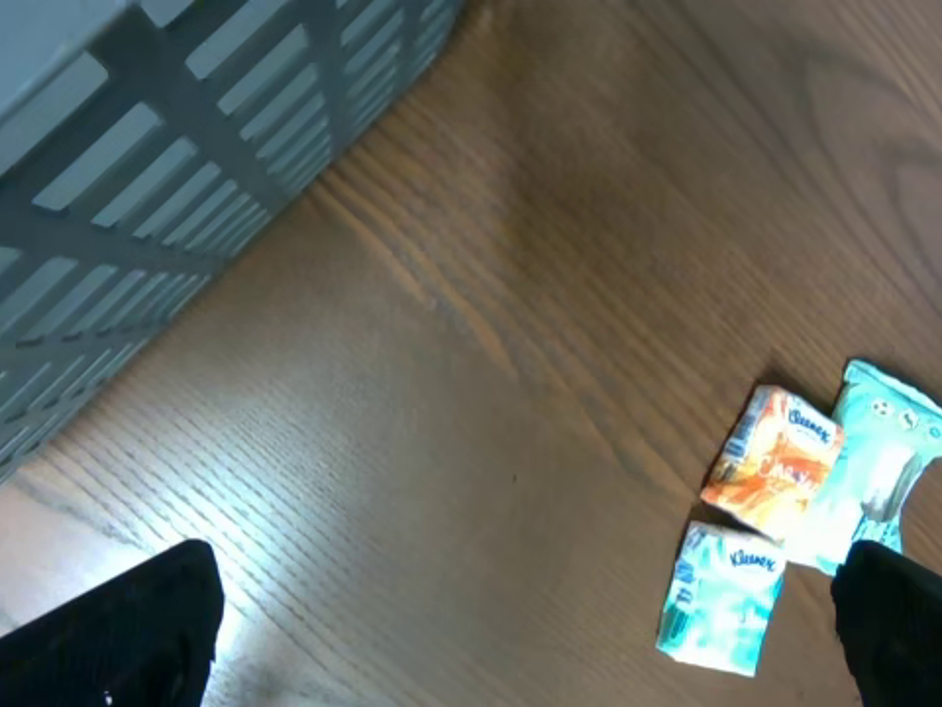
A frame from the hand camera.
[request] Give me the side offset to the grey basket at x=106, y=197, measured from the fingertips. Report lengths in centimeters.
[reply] Around 8.7 centimeters left.
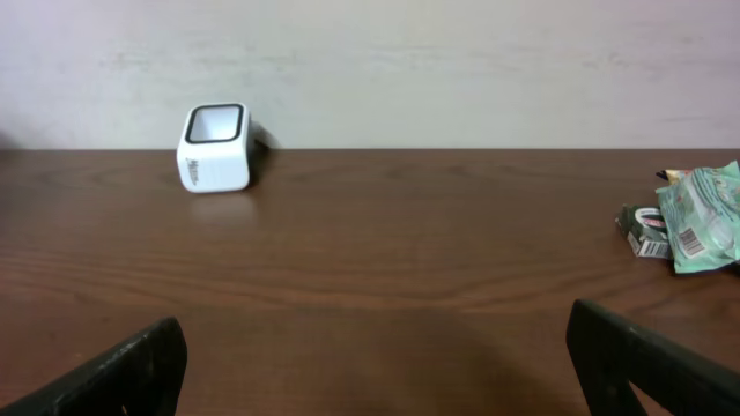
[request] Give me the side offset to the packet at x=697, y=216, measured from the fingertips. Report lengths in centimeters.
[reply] Around 29.9 centimeters right.
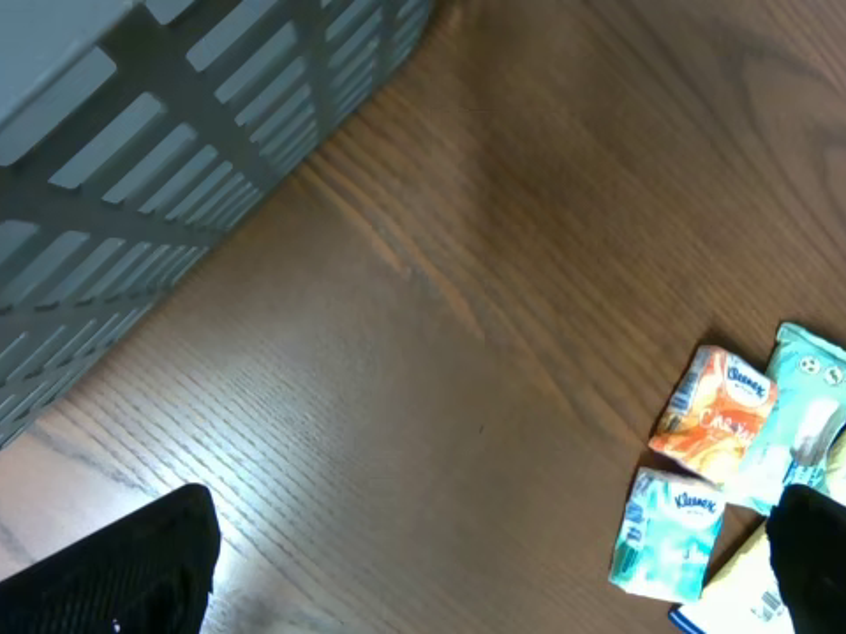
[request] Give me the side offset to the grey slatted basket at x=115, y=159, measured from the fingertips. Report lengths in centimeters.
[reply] Around 8.8 centimeters left.
